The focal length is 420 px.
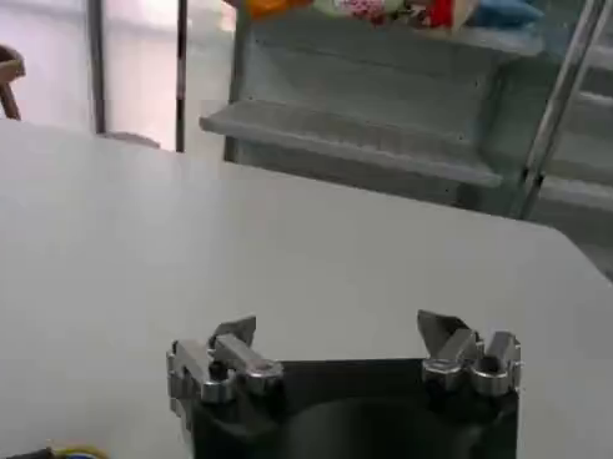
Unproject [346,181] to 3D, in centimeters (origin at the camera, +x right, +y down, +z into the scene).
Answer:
(15.3, -18.0, 156.2)

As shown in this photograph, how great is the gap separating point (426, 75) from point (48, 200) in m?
1.268

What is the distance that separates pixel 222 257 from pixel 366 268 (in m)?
0.153

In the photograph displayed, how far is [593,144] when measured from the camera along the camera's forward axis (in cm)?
134.4

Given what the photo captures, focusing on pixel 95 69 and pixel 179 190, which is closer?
pixel 179 190

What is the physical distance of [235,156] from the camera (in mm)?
1621

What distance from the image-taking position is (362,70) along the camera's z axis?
4.737 ft

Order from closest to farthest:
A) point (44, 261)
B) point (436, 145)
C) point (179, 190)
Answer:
point (44, 261) → point (179, 190) → point (436, 145)

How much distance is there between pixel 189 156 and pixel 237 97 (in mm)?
927

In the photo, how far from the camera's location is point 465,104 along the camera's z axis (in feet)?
4.687

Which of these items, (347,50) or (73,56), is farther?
(73,56)

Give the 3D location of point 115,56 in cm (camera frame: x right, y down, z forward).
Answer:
(-81.4, -73.8, 182.1)

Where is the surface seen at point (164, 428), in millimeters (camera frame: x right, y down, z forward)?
(-83, 117, 245)

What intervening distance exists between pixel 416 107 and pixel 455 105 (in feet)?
0.441

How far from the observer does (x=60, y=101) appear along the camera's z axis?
1.970 m

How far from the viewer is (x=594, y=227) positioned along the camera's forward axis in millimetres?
1416

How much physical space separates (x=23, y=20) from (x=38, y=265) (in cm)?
200.1

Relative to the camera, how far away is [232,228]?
1.607 feet

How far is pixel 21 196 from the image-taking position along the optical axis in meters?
0.488

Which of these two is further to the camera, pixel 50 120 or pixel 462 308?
pixel 50 120

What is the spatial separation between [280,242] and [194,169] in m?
0.258

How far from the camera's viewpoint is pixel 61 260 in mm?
385

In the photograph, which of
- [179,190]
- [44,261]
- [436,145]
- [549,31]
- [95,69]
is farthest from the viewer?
[95,69]
